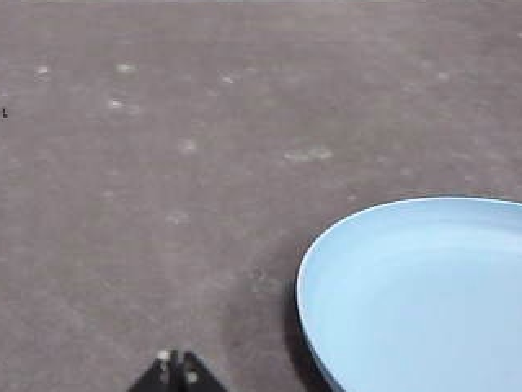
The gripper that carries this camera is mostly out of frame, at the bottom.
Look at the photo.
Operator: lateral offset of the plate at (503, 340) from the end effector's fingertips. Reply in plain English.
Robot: Taken left-right from the claw, the plate is located 14.1 centimetres to the right.
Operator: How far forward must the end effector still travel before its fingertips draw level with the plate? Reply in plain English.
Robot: The remaining forward travel before the fingers are even with the plate is 16.9 centimetres.
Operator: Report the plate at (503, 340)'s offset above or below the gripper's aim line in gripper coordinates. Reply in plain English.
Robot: The up/down offset of the plate at (503, 340) from the tool axis, in the gripper's own frame, is 8.6 centimetres down.
